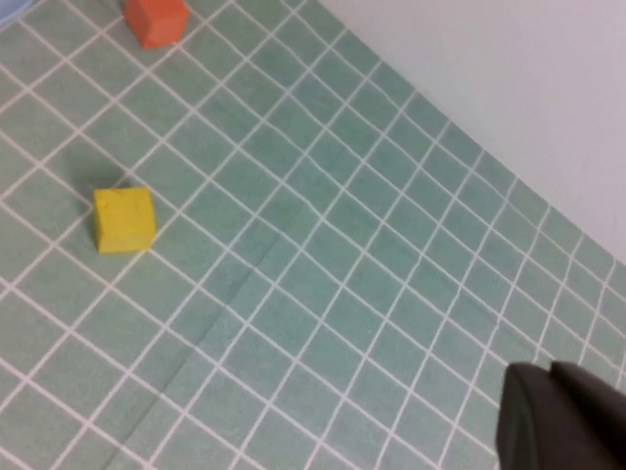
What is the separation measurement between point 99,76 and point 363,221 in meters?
0.251

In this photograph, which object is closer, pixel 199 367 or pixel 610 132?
pixel 199 367

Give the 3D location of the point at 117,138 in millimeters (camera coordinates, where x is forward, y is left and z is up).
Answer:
(465, 147, 81)

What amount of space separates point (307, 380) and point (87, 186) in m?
0.219

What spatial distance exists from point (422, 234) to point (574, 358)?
191 millimetres

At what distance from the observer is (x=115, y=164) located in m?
0.456

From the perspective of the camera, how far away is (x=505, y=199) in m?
0.614

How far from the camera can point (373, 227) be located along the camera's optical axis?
531mm

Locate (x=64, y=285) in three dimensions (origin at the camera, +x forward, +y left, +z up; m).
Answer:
(0.405, 0.164, -0.030)

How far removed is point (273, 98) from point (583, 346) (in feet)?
1.255

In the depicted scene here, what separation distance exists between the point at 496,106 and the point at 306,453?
380mm

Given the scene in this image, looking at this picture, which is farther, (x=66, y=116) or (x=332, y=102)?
(x=332, y=102)

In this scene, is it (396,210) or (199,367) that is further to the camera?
(396,210)

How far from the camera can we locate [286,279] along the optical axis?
1.557 feet

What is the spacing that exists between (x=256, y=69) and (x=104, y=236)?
0.232 meters

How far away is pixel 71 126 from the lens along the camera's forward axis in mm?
453

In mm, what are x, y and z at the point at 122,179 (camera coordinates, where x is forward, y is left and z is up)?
(453, 139, 48)

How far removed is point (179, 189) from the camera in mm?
469

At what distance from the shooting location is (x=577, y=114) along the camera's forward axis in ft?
1.819

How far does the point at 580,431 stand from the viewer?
88 millimetres

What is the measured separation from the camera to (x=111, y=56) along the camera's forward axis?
49.0cm
